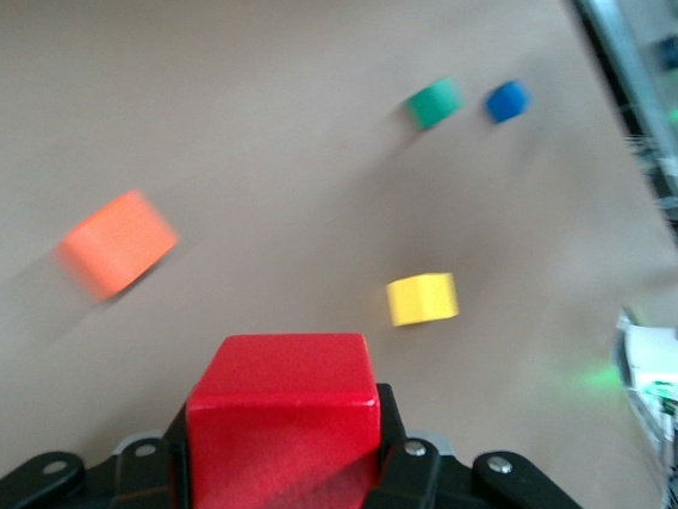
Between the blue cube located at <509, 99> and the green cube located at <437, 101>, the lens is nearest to the green cube.
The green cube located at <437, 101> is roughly 4.5 centimetres across.
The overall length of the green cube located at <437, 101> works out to 7.0 centimetres.
